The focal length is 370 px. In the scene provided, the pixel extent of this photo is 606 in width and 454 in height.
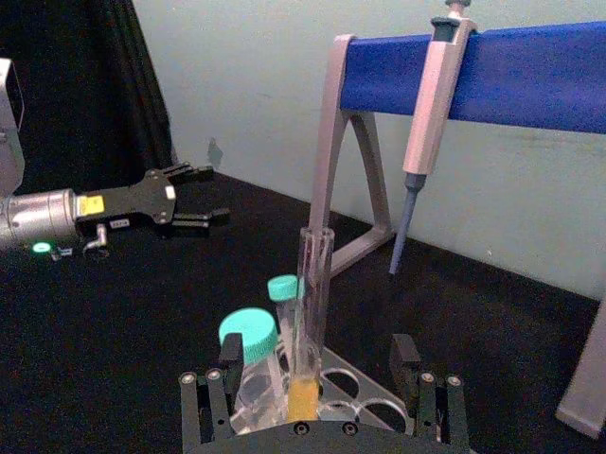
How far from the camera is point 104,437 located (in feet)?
0.983

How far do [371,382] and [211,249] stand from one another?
36.9 centimetres

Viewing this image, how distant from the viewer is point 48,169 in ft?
2.835

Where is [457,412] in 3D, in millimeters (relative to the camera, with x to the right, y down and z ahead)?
(52, 62, 123)

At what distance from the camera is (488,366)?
1.083ft

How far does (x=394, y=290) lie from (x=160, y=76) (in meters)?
0.792

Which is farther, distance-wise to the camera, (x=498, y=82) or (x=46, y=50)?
(x=46, y=50)

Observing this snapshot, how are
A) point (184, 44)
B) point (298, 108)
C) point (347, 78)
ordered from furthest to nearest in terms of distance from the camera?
point (184, 44)
point (298, 108)
point (347, 78)

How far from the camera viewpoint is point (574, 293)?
0.403 m

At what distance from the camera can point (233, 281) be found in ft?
1.576

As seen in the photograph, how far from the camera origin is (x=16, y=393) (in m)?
0.346

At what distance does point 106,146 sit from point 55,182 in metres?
0.148

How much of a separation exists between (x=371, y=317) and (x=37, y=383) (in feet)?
1.104

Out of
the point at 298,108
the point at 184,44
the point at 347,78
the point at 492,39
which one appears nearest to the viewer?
the point at 492,39

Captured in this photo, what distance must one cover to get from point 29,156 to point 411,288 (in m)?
0.867

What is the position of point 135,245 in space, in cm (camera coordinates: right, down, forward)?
(-26.1, 2.9, 58.9)

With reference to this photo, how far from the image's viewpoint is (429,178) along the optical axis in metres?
0.488

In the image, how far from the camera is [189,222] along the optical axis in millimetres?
380

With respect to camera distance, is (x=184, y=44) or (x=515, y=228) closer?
(x=515, y=228)

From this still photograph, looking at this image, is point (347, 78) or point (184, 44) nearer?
point (347, 78)

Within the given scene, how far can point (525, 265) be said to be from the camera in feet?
1.450

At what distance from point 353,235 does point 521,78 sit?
0.327 m

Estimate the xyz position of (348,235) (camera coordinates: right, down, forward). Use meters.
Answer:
(0.073, 0.012, 0.563)
